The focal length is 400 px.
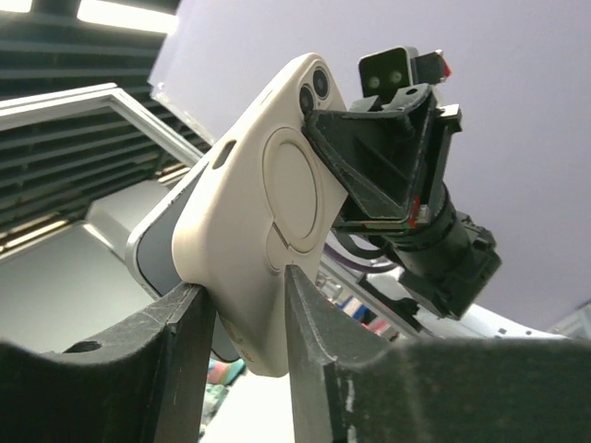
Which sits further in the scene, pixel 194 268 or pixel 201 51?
pixel 201 51

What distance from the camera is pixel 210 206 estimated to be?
126 millimetres

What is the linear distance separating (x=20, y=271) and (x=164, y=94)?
2.79m

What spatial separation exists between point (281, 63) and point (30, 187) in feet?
8.99

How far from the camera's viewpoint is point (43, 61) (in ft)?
6.87

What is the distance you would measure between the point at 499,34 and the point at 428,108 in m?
0.41

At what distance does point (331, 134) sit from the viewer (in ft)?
0.64

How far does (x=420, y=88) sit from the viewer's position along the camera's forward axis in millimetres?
264

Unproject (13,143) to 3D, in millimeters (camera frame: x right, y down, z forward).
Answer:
(-1683, -465, 2245)

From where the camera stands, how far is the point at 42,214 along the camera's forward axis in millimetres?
2991

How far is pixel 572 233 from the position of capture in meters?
0.63

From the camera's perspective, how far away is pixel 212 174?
139 mm

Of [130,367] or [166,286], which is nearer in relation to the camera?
[130,367]

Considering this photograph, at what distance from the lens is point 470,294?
1.170ft

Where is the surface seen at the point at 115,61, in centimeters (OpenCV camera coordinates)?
(-118.5, -105.5, 253.6)

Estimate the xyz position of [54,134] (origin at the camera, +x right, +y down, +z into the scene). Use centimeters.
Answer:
(-158.2, -57.1, 249.0)

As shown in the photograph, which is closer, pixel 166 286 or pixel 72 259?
pixel 166 286

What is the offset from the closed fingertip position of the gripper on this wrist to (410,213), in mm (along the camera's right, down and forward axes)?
(83, -22, 87)

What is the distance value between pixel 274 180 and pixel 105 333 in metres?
0.10

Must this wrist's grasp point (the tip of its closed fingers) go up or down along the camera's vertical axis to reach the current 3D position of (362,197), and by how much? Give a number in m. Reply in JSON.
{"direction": "up", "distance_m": 0.031}

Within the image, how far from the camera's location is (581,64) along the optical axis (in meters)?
0.55

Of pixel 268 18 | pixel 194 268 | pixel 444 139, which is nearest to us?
pixel 194 268

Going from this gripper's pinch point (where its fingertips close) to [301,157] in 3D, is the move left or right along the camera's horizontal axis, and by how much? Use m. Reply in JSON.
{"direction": "right", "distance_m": 0.020}

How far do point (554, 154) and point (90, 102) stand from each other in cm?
77.6

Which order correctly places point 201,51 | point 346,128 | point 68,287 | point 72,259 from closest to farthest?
point 346,128 < point 201,51 < point 68,287 < point 72,259

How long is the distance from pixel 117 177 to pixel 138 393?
386.2cm

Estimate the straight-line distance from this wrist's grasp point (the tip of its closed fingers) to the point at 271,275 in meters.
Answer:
0.008
